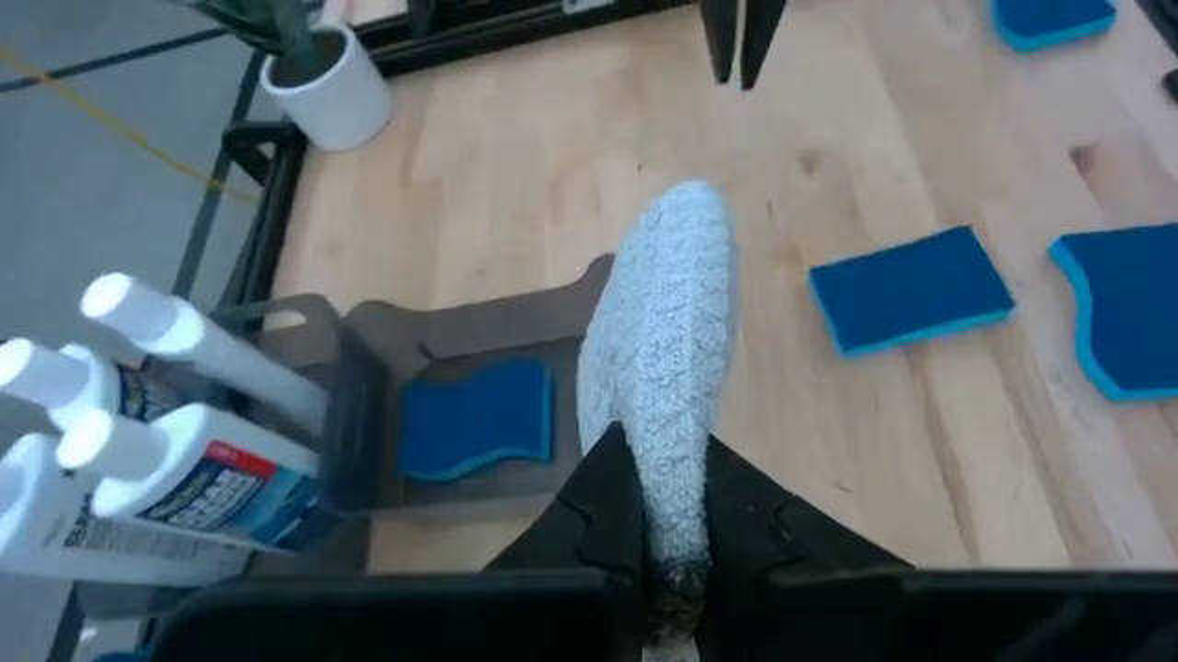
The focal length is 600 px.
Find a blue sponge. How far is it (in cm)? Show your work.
Position in the image: (902, 295)
Endpoints: (826, 317), (994, 269)
Size in the image = sqrt((994 - 826)^2 + (317 - 269)^2) = 175 px
Actual size ≈ 10.5 cm
Distance = focal length * actual size / size in the image = 600 * 10.5 / 175 = 36.0 cm
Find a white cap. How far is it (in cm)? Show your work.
Position in the image: (43, 376)
Endpoints: (30, 401), (49, 350)
Size in the image = sqrt((49 - 30)^2 + (401 - 350)^2) = 54 px
Actual size ≈ 2.7 cm
Distance = focal length * actual size / size in the image = 600 * 2.7 / 54 = 30.0 cm
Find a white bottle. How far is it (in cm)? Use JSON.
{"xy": [59, 543], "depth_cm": 29.3}
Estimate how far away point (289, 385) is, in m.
0.368
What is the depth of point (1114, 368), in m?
0.324
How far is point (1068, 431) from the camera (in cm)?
32.9
